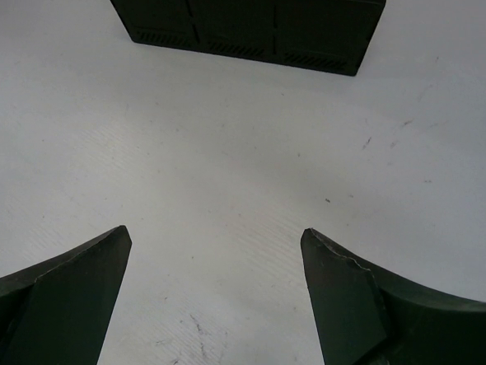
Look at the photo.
(1) Robot self-check: advance 400 mm in gripper direction; still short of the black box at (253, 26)?
(A) Yes (B) No
Solution: (B)
(2) Can you confirm the jaws are lined up with the black box to within 50 mm?
(A) Yes (B) No
Solution: (A)
